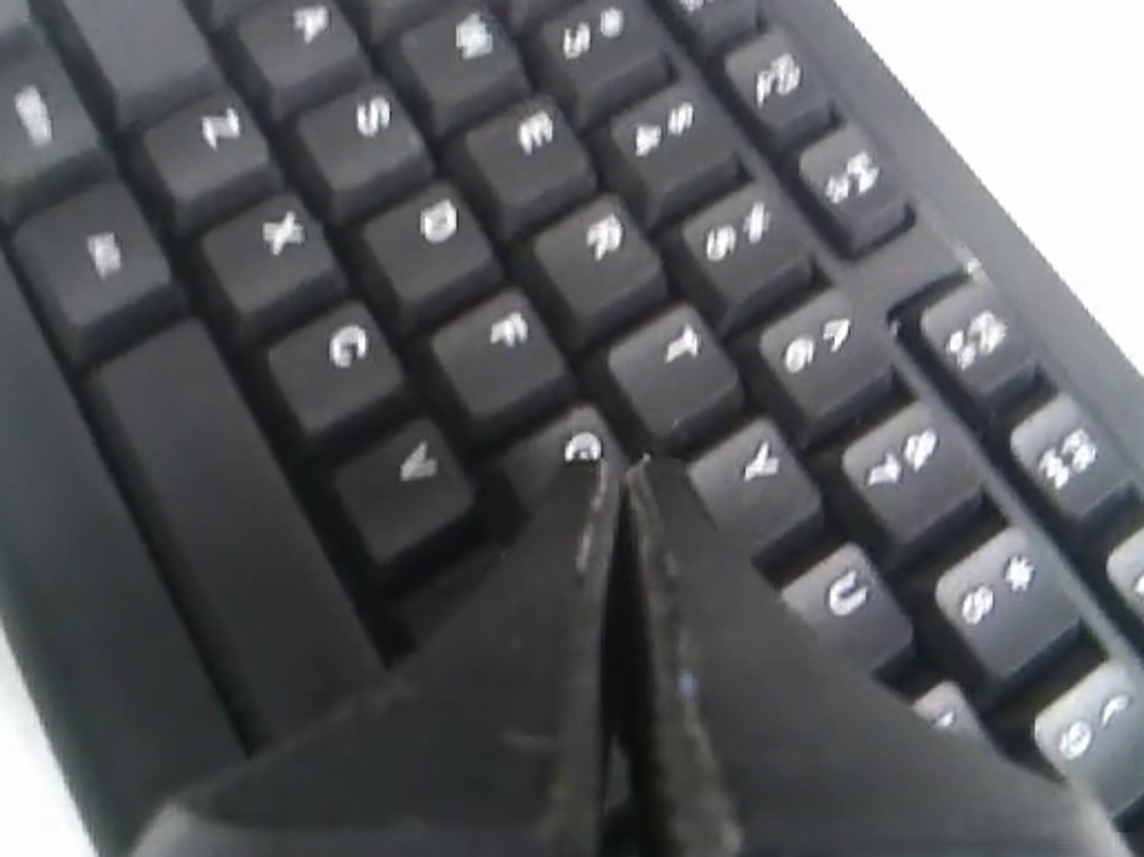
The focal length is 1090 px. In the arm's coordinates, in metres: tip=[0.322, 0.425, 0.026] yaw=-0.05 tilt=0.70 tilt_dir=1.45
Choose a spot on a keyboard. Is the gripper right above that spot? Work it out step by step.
Keyboard: pixel (377, 156)
Going straight down, the gripper lands at: (608, 606)
Gap right in the image ~ -0.033 m
Gap up in the image ~ 0.061 m
Image right, in the arm's axes = (cos(yaw), sin(yaw)) = (cos(-0.05), sin(-0.05)) = (0.999, -0.050)
Image up, in the arm's axes = (-sin(yaw), cos(yaw)) = (0.050, 0.999)
Move = gap right * image right + gap up * image up = -0.033 * (0.999, -0.050) + 0.061 * (0.050, 0.999) = (-0.030, 0.063) m
New position = tip + move = (0.322, 0.425) + (-0.030, 0.063) = (0.292, 0.488) m
Length of the move = sqrt((-0.030)**2 + 0.063**2) = 0.070 m
Lined up (within 0.02 m)? 0.070 >= 0.02, so no
